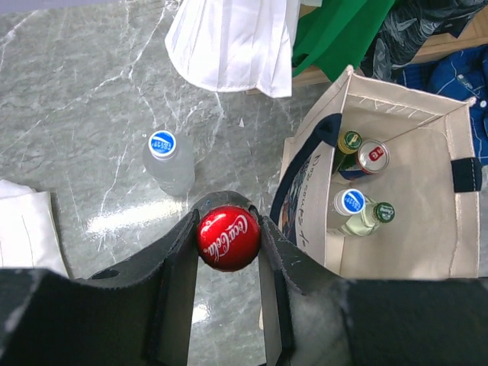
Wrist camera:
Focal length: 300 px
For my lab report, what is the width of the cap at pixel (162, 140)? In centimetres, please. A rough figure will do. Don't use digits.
Three centimetres
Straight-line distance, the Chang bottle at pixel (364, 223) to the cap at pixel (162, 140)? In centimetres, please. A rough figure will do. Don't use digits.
Twenty-nine centimetres
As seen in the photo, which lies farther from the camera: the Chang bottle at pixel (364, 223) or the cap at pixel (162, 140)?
The Chang bottle
